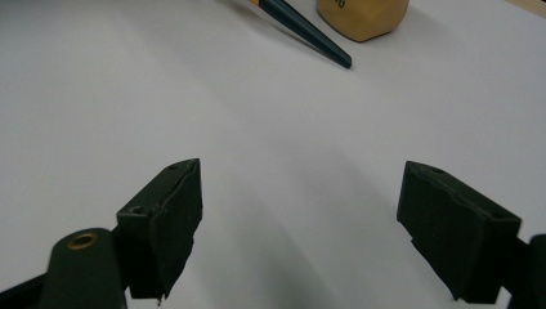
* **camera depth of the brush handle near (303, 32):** 23.3 cm.
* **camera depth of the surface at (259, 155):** 18.3 cm.
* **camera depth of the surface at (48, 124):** 19.4 cm.
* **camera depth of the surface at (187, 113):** 20.2 cm.
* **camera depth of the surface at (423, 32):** 26.5 cm.
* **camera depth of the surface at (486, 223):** 6.4 cm.
